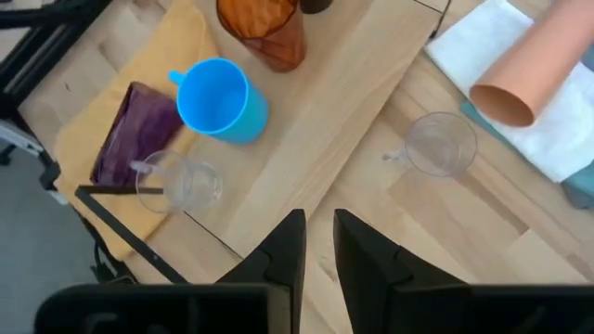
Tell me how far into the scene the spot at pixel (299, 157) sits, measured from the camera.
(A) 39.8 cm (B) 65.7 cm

(A) 39.8 cm

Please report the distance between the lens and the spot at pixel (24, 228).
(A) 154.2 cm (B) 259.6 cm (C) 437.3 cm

(A) 154.2 cm

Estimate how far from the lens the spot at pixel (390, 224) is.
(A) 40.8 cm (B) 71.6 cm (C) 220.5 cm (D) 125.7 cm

(A) 40.8 cm

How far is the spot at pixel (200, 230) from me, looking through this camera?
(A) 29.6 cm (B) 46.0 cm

(B) 46.0 cm

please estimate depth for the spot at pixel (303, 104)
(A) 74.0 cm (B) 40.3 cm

(B) 40.3 cm

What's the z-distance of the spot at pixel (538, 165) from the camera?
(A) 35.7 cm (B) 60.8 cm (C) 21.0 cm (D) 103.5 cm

(A) 35.7 cm

